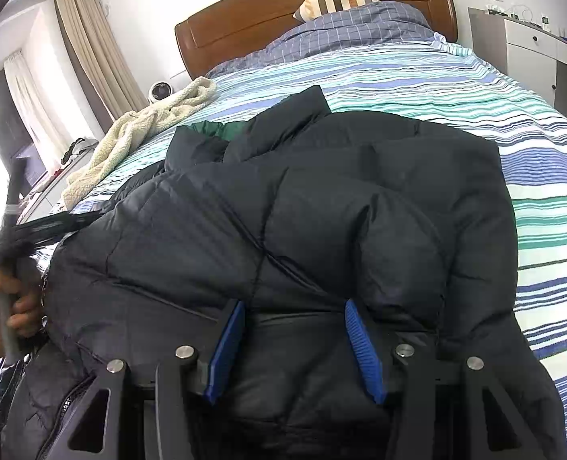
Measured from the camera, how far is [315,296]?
0.117m

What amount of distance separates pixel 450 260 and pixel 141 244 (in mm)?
181

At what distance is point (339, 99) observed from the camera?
0.360 meters

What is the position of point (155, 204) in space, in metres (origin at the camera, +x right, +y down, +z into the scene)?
(-0.089, -0.018, 0.153)

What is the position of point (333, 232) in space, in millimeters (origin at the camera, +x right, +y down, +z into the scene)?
(24, 1, 118)

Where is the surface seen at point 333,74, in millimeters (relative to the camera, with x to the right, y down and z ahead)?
(126, -409, 542)

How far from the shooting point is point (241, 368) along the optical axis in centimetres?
9.4

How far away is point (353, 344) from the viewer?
0.097 metres

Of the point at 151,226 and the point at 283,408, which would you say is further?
the point at 151,226

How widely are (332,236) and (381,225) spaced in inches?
0.99

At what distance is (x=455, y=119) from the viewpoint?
0.719ft

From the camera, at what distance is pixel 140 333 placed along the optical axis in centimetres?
11.3

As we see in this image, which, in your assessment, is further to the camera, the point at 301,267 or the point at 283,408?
the point at 301,267

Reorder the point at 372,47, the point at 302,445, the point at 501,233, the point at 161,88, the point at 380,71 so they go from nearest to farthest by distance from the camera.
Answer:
the point at 302,445 → the point at 501,233 → the point at 380,71 → the point at 372,47 → the point at 161,88

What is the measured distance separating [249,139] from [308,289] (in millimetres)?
174

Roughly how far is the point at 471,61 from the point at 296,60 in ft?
2.554

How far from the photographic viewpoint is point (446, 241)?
4.19 inches

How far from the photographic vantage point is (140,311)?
12.5 cm

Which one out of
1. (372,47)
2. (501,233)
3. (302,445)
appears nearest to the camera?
(302,445)

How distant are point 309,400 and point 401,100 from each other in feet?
1.222

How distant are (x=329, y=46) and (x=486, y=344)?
1.208 m

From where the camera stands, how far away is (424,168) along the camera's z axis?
0.467 feet
